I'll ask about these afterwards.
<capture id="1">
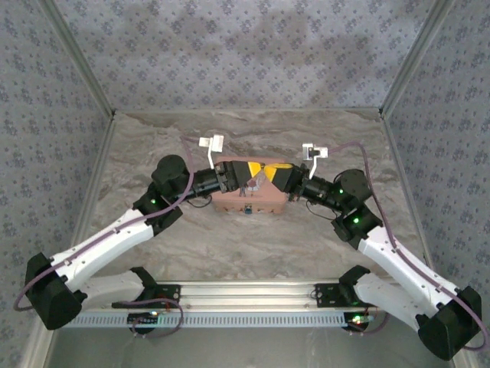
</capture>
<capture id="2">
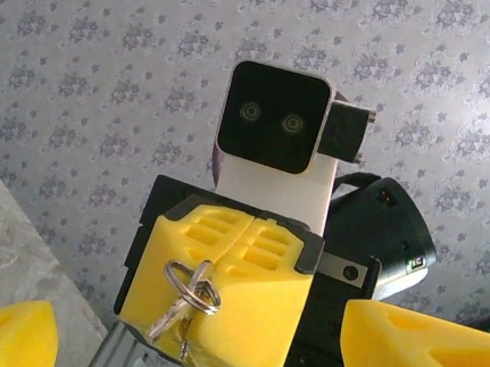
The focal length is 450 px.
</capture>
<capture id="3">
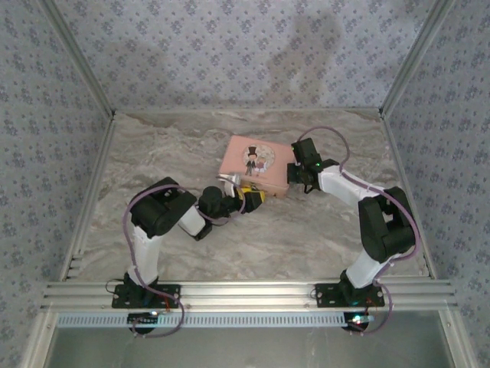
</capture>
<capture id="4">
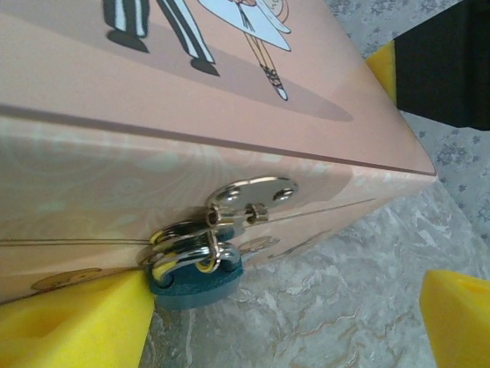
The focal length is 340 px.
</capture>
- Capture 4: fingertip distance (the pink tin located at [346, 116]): 52 mm
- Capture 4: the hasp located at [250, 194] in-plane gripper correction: left 7 mm; up 36 mm
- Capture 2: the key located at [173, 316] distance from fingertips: 16 mm
